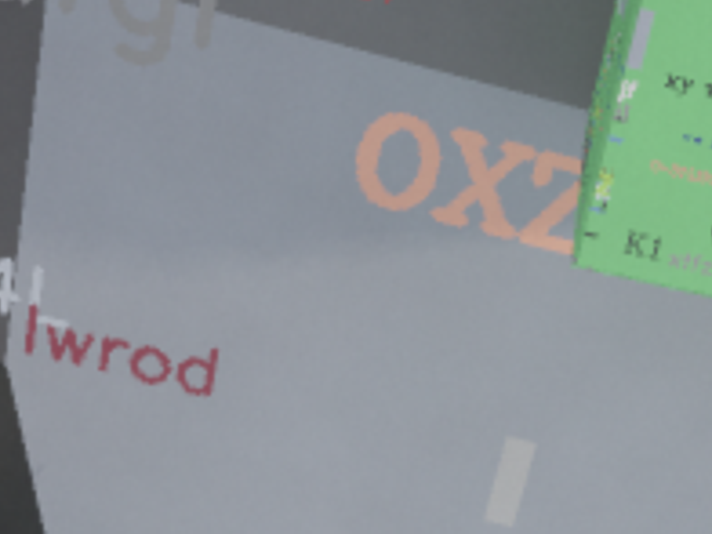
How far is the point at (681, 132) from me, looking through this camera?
18.9cm.
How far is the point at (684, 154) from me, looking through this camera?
19.0cm.
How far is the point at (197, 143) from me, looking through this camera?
28.8cm.
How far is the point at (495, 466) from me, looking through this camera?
30.6cm.
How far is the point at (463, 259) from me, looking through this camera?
28.7cm.
